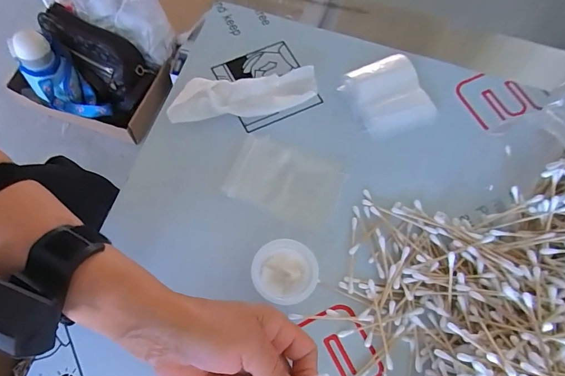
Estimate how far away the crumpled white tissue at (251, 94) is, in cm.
36.1
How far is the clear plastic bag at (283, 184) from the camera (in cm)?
34.3
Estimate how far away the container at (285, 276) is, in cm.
30.5
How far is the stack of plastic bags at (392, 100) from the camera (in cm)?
37.4
